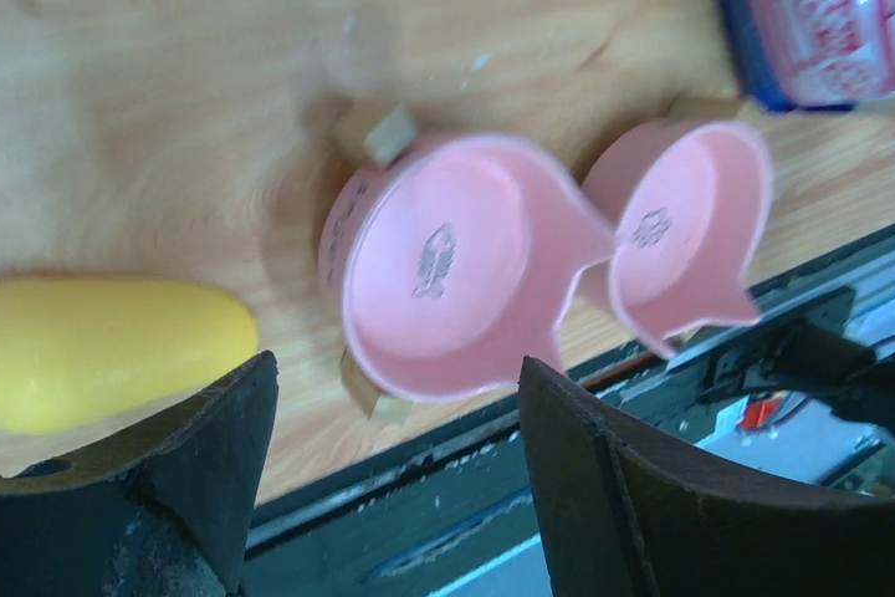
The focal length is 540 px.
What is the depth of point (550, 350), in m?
0.280
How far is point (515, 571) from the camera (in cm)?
45.6
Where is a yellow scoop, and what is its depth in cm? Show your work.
Location: (49, 353)
Endpoints: (60, 278), (62, 429)
Apparent span = sqrt((62 - 60)^2 + (429 - 278)^2) = 151 px
Real span: about 5.9 cm
Distance from the camera = focal length * real span / apparent span = 540 * 5.9 / 151 = 21.1 cm
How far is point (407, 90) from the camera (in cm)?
25.3
